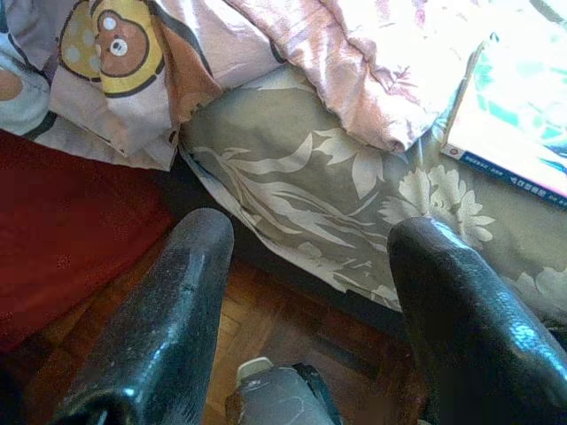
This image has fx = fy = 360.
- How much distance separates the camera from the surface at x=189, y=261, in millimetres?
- 69 mm
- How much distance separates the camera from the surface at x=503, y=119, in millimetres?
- 310 mm
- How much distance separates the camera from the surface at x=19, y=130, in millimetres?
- 329 mm
